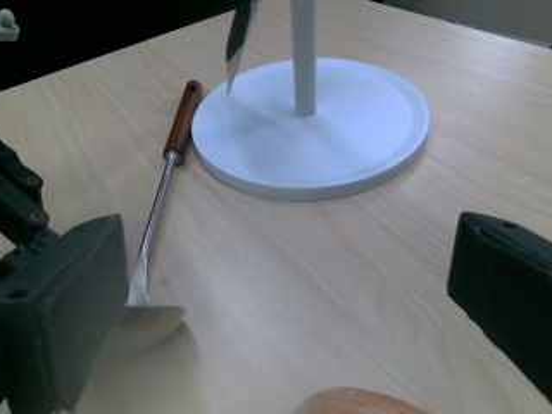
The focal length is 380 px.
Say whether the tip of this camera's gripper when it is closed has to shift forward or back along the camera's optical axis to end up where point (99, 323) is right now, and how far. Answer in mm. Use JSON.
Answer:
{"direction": "back", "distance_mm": 37}

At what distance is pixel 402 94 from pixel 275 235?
191 millimetres

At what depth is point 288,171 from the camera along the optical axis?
285 millimetres

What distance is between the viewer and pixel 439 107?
346mm

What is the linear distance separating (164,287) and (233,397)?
3.23 inches

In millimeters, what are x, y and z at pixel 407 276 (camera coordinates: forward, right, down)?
(225, 77, 41)

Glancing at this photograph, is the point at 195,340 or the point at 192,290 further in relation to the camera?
the point at 192,290

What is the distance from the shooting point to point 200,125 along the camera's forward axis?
339 mm

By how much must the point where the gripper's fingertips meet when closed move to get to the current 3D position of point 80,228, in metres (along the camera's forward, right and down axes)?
(-0.031, -0.046, -0.001)

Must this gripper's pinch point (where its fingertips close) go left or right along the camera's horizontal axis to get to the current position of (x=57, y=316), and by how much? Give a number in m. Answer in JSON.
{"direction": "left", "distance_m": 0.039}

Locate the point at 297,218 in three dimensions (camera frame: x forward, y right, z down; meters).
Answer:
(0.264, 0.015, 0.008)

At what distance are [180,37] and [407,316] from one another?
492 mm

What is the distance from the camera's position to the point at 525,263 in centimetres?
7.5

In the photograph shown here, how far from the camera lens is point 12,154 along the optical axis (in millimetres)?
173

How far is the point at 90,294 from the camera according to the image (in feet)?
0.23

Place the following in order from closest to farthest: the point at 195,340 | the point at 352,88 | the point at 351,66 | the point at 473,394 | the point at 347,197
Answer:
the point at 473,394, the point at 195,340, the point at 347,197, the point at 352,88, the point at 351,66

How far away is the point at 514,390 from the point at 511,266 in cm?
13.9

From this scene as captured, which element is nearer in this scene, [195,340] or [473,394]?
[473,394]

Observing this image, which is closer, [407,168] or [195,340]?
[195,340]

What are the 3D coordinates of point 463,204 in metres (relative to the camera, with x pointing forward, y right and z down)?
(0.262, 0.127, -0.002)

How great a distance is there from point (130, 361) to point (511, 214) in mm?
251

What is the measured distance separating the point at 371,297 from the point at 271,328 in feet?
0.20

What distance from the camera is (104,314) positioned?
7.8 centimetres

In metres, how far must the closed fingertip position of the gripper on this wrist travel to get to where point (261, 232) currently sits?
0.15

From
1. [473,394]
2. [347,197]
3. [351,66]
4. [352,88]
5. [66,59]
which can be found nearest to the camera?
[473,394]

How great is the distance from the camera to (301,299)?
22.0 cm

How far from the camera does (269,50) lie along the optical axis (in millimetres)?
470
